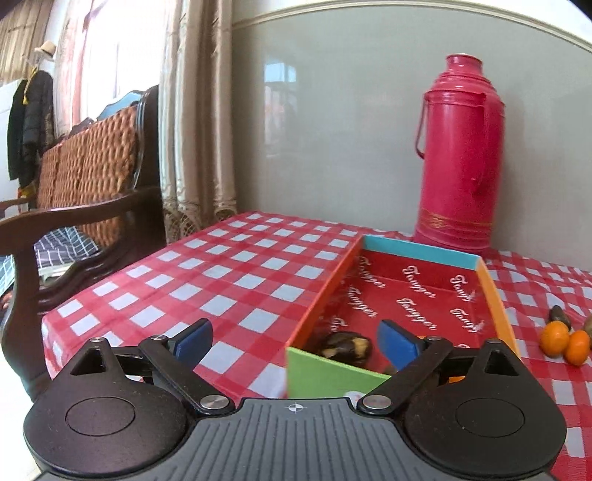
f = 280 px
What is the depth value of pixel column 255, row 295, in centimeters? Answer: 32.5
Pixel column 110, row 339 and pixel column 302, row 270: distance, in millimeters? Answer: 262
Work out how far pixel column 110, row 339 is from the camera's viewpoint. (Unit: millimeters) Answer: 229
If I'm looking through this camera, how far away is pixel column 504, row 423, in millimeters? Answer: 42
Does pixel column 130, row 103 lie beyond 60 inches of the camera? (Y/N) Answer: N
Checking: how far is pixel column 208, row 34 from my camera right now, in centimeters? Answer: 50.3
